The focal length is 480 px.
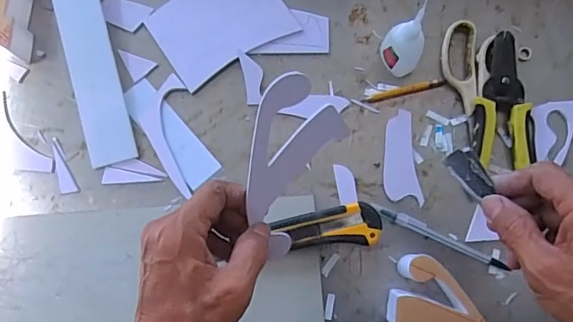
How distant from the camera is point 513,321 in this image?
0.472 meters

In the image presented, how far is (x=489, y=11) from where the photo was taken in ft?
1.732

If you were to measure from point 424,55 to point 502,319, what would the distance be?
0.282m

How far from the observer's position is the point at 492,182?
0.350 m

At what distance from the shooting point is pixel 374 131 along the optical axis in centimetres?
50.8

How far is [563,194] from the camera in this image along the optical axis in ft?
0.966

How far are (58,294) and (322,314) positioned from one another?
26.6 centimetres

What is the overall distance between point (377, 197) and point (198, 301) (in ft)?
0.829

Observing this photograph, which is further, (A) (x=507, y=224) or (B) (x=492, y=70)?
(B) (x=492, y=70)

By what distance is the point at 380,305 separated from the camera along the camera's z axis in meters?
0.479

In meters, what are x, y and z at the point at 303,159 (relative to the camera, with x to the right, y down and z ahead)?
(0.012, -0.001, 0.350)

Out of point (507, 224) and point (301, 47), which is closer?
point (507, 224)

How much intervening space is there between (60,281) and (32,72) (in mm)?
230

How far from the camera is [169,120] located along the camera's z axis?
515mm

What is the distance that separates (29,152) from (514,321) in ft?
1.719

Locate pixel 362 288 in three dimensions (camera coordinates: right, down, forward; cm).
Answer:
(7.5, 12.7, 47.9)

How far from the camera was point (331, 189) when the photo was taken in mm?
500

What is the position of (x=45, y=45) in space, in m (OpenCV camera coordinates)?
(-0.267, -0.127, 0.533)

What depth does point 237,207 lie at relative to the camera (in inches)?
13.68

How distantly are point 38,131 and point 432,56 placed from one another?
432mm

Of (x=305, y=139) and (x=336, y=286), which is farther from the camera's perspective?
(x=336, y=286)
